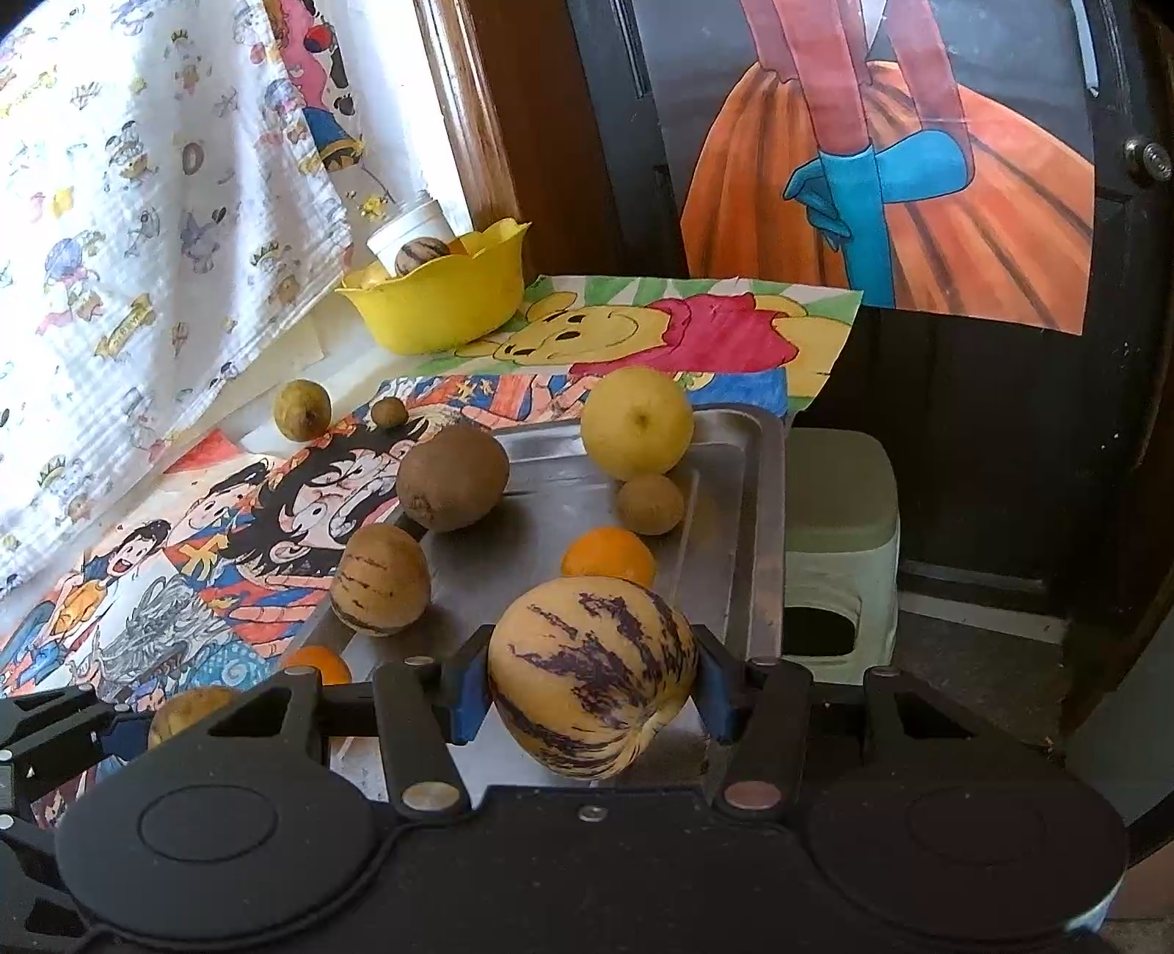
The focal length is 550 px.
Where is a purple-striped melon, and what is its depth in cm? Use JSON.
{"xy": [593, 664], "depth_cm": 10.0}
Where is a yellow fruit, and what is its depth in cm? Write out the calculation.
Pixel: (637, 415)
Edge pixels: (581, 432), (692, 411)
Size in the image = sqrt((692 - 581)^2 + (432 - 411)^2) = 113 px
Physical size ≈ 5.2 cm
Distance = focal length * physical size / size in the image = 550 * 5.2 / 113 = 25.3 cm
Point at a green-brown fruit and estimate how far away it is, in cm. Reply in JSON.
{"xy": [303, 402], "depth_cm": 40.1}
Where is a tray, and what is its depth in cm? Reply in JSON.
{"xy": [719, 564], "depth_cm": 21.1}
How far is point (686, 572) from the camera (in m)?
0.214
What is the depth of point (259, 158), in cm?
39.5
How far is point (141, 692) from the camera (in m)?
0.210
